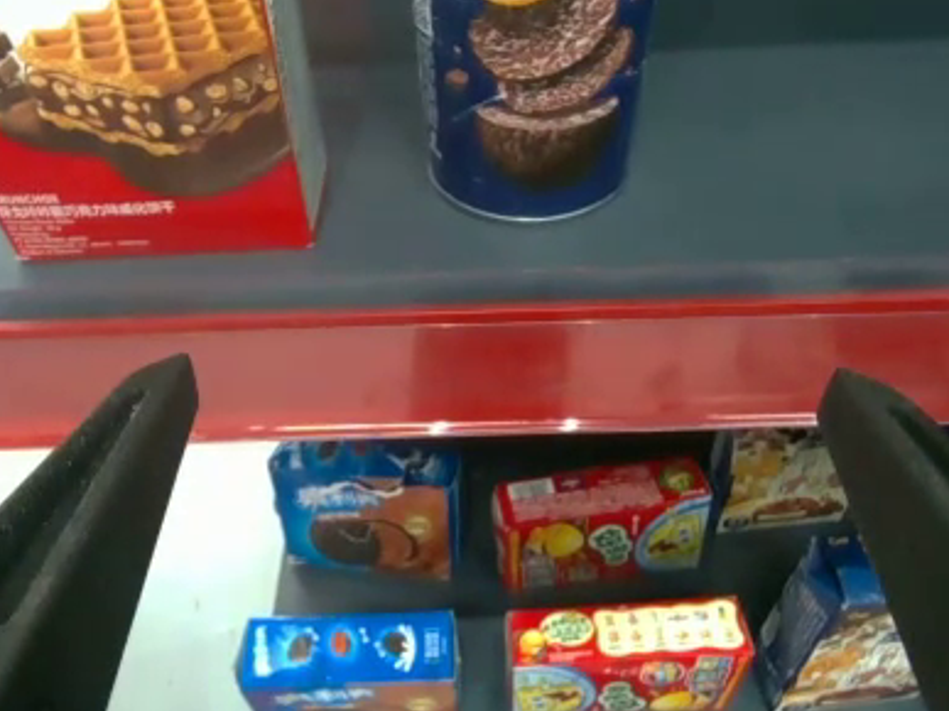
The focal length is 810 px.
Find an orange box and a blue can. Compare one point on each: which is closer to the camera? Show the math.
Orange box: at (626, 658), depth ≈ 49.0 cm
Blue can: at (528, 47), depth ≈ 21.7 cm
Comparison: 21.7 < 49.0
Closer: blue can
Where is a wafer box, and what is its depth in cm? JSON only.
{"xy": [118, 94], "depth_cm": 21.8}
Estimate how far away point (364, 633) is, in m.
0.51
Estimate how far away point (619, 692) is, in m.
0.52
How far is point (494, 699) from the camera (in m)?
0.55
